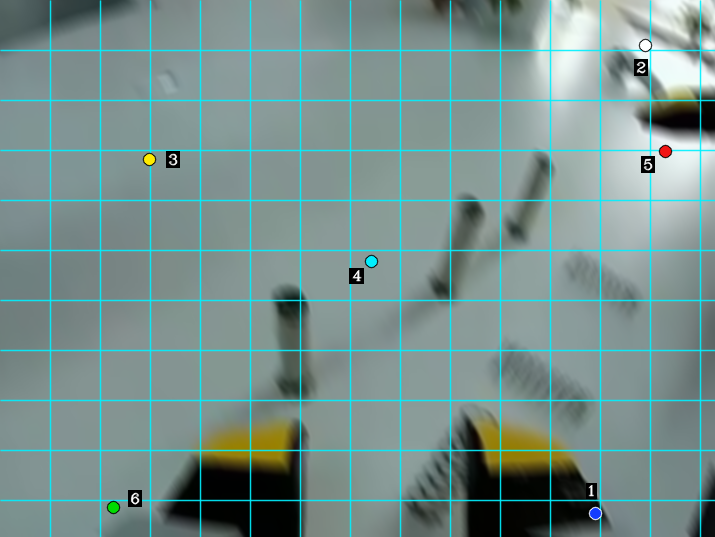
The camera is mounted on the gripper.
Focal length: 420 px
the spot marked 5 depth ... 41.5 centimeters.
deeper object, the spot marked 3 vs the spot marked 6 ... The spot marked 3.
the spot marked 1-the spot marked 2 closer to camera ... The spot marked 1.
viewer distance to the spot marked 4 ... 24.3 centimeters.
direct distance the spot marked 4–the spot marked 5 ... 43.8 centimeters.
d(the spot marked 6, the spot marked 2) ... 171.6 centimeters.
